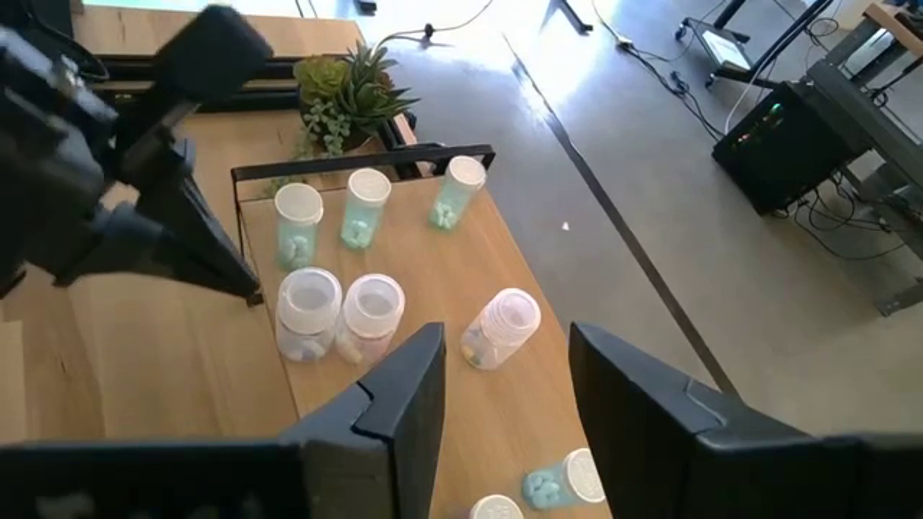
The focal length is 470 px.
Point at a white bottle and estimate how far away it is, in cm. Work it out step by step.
Pixel: (508, 322)
Endpoints: (481, 311), (518, 348)
Span in pixels = sqrt((518 - 481)^2 + (348 - 311)^2) = 52 px
True span ≈ 3.2 cm
Distance from the camera = focal length * true span / span in pixels = 470 * 3.2 / 52 = 28.9 cm
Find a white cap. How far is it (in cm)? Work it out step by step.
Pixel: (309, 290)
Endpoints: (309, 268), (309, 333)
Span in pixels = 333 - 268 = 65 px
True span ≈ 3.4 cm
Distance from the camera = focal length * true span / span in pixels = 470 * 3.4 / 65 = 24.6 cm
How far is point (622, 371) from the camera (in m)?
0.078
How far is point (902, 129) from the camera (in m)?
2.233
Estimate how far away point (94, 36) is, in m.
0.533
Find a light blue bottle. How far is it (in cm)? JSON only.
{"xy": [466, 175], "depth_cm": 32.5}
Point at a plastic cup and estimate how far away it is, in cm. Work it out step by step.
Pixel: (299, 202)
Endpoints: (277, 227), (316, 227)
Span in pixels = 316 - 277 = 39 px
True span ≈ 2.3 cm
Distance from the camera = focal length * true span / span in pixels = 470 * 2.3 / 39 = 27.7 cm
